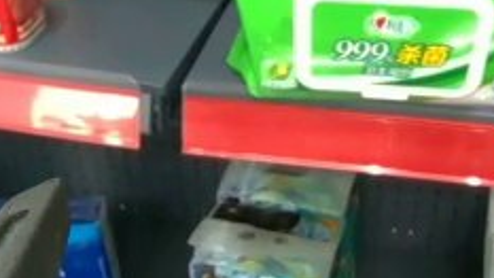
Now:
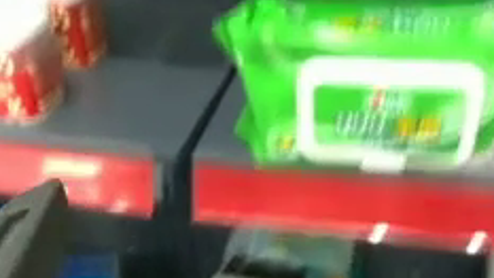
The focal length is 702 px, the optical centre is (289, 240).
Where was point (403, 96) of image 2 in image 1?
[408, 23]
